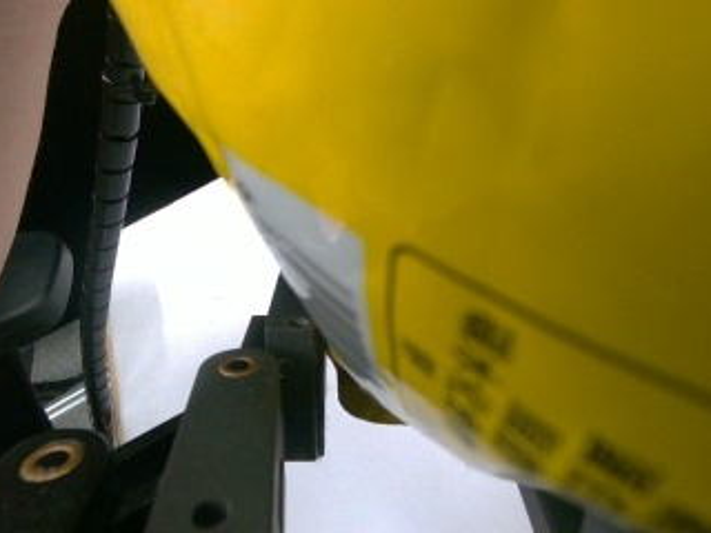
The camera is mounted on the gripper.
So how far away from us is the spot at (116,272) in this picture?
~34 cm

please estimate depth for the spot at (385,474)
~20 cm

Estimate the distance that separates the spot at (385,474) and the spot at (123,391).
~16 cm

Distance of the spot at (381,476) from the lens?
~20 cm

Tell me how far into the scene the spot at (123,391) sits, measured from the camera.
~27 cm

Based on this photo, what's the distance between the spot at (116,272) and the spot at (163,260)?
~4 cm

